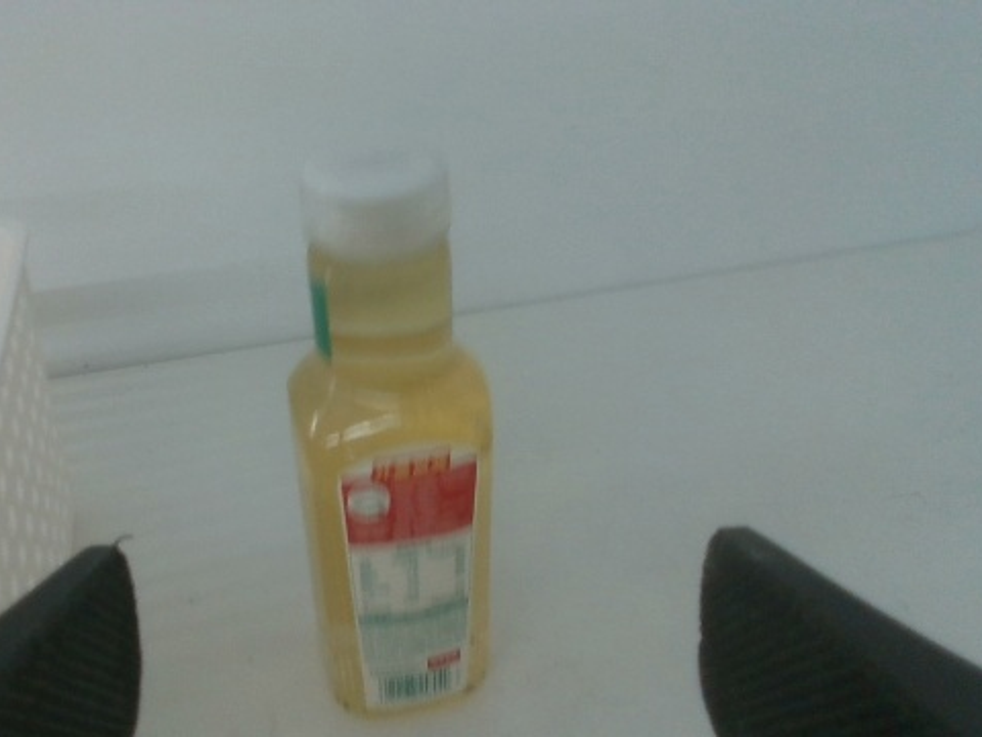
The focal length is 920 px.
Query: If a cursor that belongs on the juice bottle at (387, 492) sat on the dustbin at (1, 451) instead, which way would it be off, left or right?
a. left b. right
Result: a.
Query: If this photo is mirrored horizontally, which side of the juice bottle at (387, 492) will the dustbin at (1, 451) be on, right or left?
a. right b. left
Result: a.
